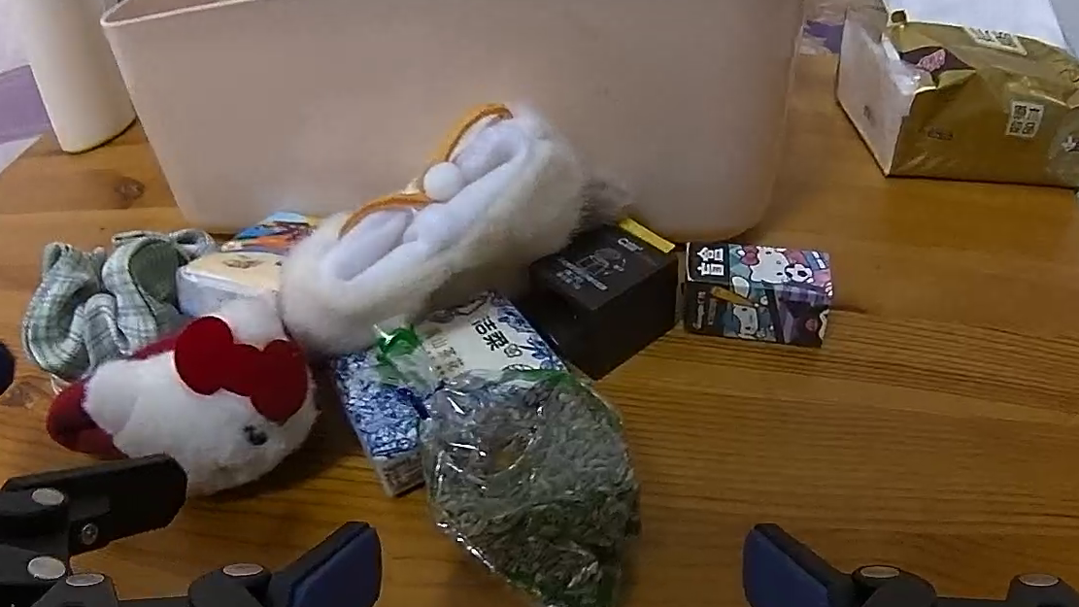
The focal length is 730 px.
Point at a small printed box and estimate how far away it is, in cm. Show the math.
Position in the image: (743, 291)
Endpoints: (683, 287), (832, 300)
Span in the image = sqrt((832 - 683)^2 + (300 - 287)^2) = 150 px
Real span ≈ 5.1 cm
Depth = focal length * real span / span in the image = 730 * 5.1 / 150 = 24.8 cm
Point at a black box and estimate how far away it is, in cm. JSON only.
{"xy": [603, 295], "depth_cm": 22.2}
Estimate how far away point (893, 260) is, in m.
0.281
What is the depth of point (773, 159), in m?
0.261
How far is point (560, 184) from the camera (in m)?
0.211
